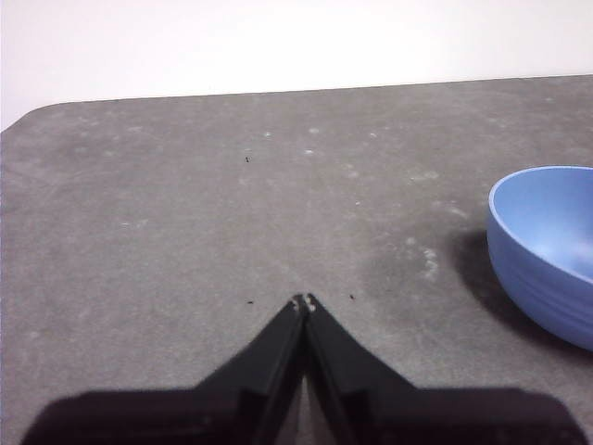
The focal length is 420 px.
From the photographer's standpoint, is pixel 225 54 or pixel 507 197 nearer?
pixel 507 197

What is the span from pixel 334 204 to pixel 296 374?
0.315 metres

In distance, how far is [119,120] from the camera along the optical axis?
63.6cm

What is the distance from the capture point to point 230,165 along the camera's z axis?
49.7 cm

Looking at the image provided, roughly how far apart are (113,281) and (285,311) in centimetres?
25.3

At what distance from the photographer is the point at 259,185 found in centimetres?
45.3

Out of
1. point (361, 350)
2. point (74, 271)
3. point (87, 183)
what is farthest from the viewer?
point (87, 183)

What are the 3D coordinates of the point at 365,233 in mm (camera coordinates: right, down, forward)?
(55, 9, 376)

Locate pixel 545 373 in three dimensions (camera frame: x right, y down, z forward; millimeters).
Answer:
(144, 89, 251)

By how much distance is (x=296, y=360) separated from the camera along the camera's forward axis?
0.359 ft

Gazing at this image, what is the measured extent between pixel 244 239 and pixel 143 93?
1.586 feet

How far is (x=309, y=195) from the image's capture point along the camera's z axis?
436mm

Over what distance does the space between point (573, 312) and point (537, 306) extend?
21 mm

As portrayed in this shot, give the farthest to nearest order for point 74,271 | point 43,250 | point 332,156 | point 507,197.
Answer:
point 332,156 → point 43,250 → point 74,271 → point 507,197

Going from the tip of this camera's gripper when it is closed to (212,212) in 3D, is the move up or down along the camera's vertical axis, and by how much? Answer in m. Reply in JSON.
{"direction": "up", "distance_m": 0.037}

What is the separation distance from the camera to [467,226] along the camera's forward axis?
0.382 meters

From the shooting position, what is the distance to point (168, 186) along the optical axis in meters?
0.453

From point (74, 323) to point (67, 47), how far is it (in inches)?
22.13

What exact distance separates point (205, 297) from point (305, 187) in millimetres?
183

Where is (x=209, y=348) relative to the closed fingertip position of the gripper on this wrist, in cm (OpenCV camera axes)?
(-6.0, 5.3, 13.8)

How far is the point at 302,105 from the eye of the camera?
27.02 inches

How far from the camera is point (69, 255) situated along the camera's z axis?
1.160 ft

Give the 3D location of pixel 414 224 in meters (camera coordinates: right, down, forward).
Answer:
(0.102, 0.001, 0.386)

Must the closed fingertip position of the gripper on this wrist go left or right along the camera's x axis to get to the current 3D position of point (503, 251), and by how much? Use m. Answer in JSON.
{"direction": "right", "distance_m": 0.122}

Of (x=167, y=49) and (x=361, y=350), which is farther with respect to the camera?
(x=167, y=49)

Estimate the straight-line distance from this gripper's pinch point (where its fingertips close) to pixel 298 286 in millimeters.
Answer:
186
